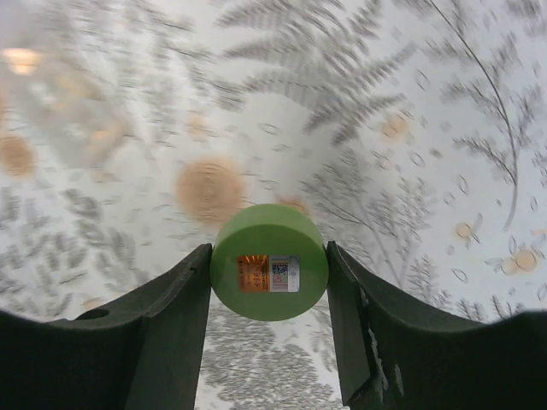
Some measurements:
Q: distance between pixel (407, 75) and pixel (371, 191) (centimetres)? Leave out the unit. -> 7.0
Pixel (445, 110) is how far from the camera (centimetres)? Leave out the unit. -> 19.3
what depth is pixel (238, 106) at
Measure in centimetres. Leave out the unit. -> 20.6
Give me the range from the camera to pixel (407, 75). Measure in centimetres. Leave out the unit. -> 19.1
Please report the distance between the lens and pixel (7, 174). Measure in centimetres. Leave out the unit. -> 23.5
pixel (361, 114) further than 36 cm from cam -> No
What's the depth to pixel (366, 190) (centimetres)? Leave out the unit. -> 20.8
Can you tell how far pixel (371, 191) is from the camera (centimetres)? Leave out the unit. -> 20.8
